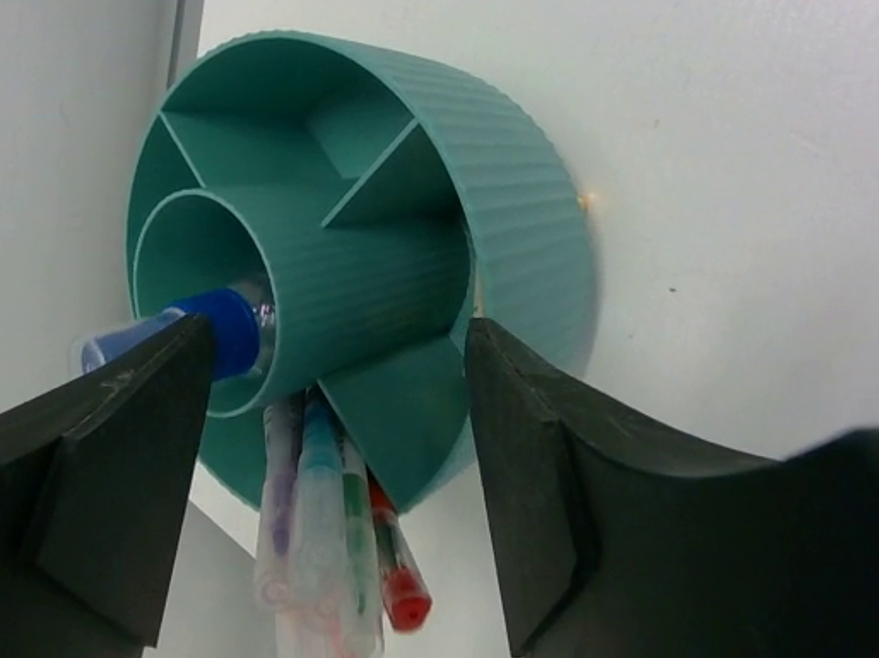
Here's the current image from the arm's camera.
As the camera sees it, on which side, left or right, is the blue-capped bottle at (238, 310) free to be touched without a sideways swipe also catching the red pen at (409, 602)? left
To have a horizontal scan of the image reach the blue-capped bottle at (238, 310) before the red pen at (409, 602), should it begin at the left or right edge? left
